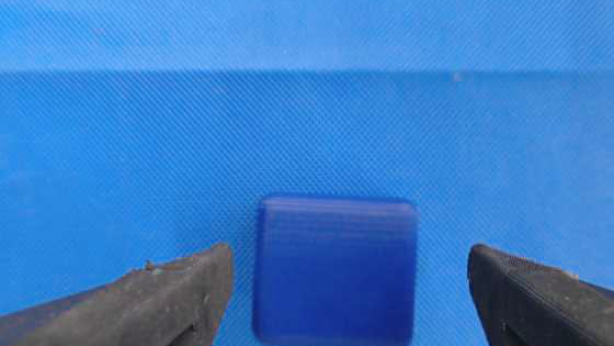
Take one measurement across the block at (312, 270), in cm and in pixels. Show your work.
Real size ≈ 4.0 cm
Edges: (256, 268), (415, 276)
Apparent size = √((415 − 256)² + (276 − 268)²) = 159 px
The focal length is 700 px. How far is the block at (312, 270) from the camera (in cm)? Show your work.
Depth = focal length × real size ÷ apparent size = 700 × 4.0 ÷ 159 = 17.6 cm
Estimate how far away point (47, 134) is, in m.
0.216
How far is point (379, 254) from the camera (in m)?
0.174
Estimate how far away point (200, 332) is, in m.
0.145
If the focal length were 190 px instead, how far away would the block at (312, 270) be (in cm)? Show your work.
Depth = focal length × real size ÷ apparent size = 190 × 4.0 ÷ 159 = 4.8 cm
